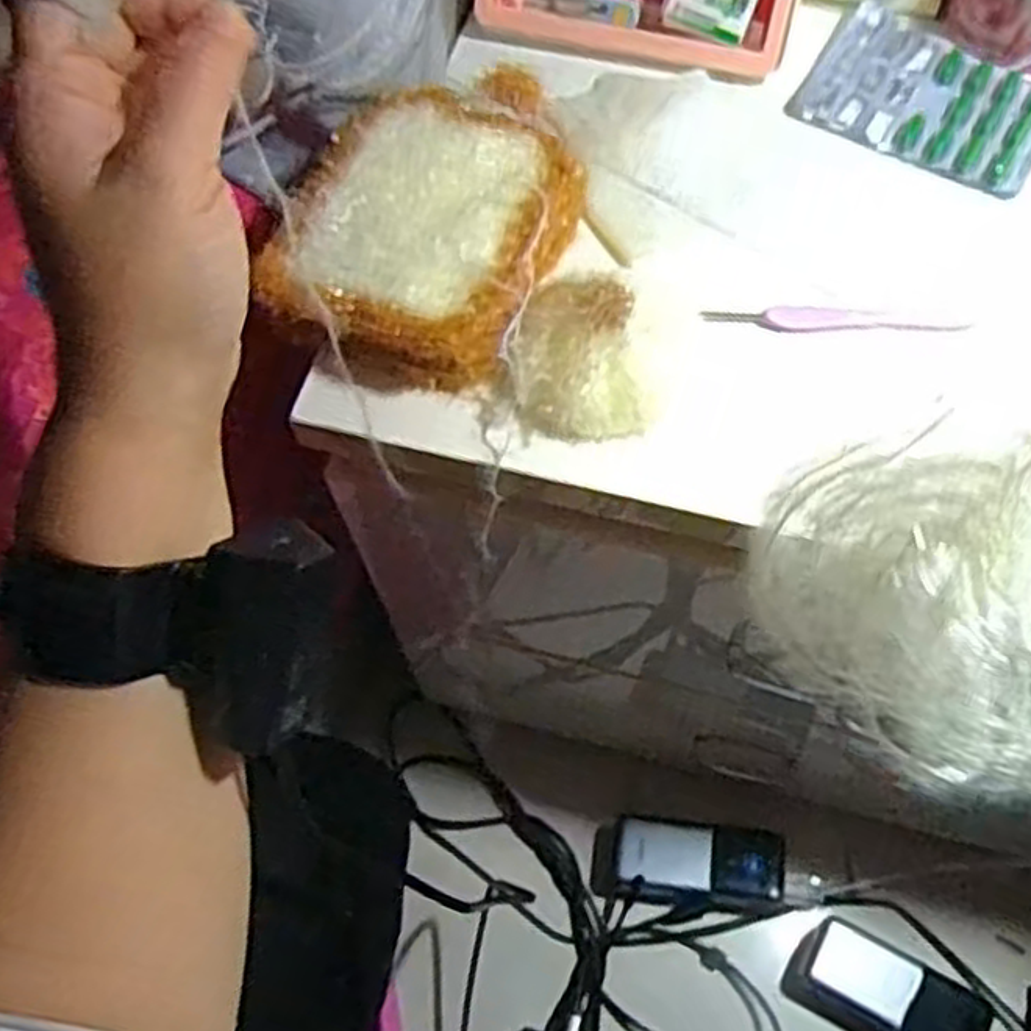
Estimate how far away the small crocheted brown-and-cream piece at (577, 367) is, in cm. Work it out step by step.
Endpoints: (577, 274), (577, 442)
Physical size ≈ 7.0 cm
Apparent size = 442 − 274 = 168 px
Focal length ≈ 1040 px
Distance = focal length × physical size ÷ apparent size = 1040 × 7.0 ÷ 168 = 43.3 cm
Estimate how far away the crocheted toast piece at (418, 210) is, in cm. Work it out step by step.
Endpoints: (522, 73), (345, 357)
Physical size ≈ 15.1 cm
Apparent size = √((522 − 345)² + (357 − 73)²) = 335 px
Distance = focal length × physical size ÷ apparent size = 1040 × 15.1 ÷ 335 = 46.9 cm
